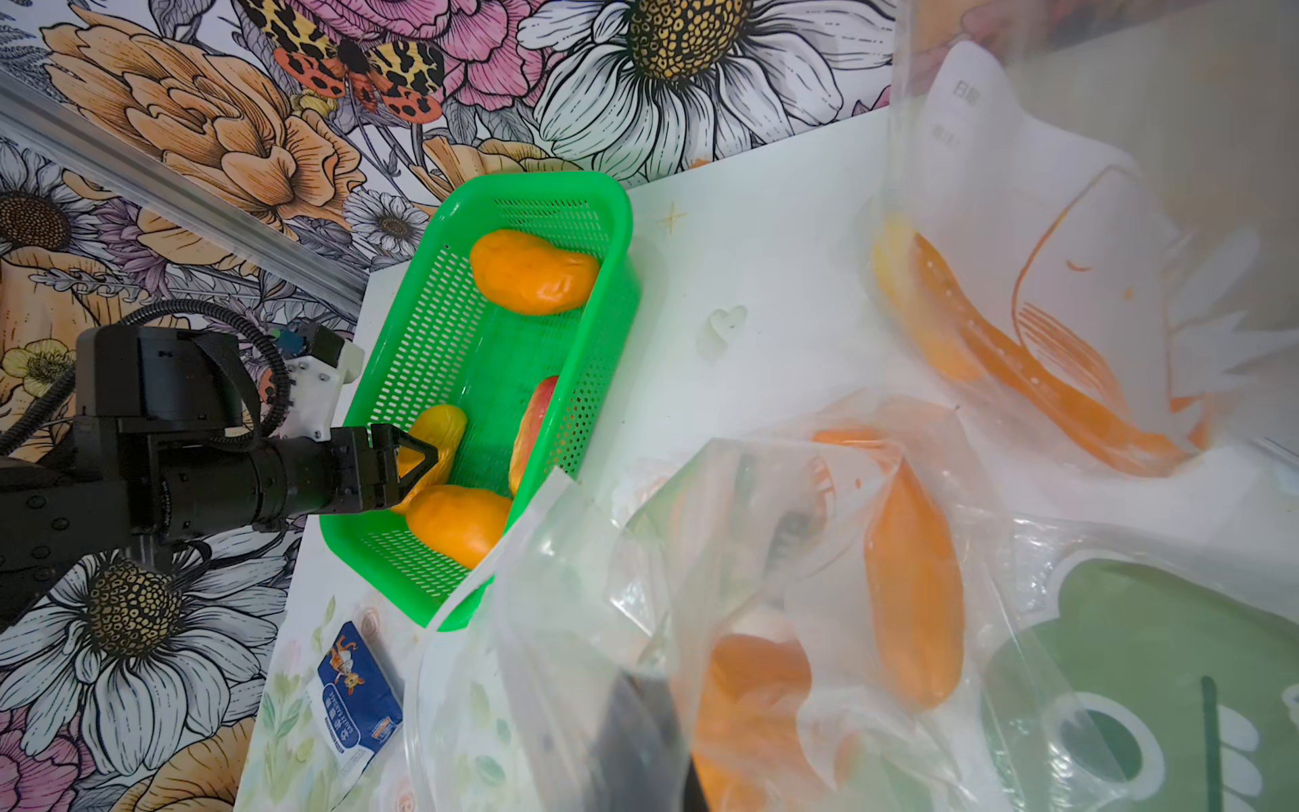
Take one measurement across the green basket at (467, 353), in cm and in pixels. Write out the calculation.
True size: about 30.3 cm
Edge pixels: (454, 460), (574, 172)
Apparent size = sqrt((574 - 454)^2 + (460 - 172)^2) = 312 px
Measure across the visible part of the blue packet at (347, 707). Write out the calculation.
True size: about 8.2 cm
Edge pixels: (316, 718), (393, 693)
Apparent size = sqrt((393 - 316)^2 + (718 - 693)^2) = 81 px
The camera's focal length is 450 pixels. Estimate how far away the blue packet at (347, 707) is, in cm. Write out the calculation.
Distance = focal length * true size / apparent size = 450 * 8.2 / 81 = 45.6 cm
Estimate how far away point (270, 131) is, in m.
0.47
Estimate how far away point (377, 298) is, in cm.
67.2
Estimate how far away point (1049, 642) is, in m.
0.25
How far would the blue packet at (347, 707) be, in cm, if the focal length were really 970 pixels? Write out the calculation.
Distance = focal length * true size / apparent size = 970 * 8.2 / 81 = 98.2 cm
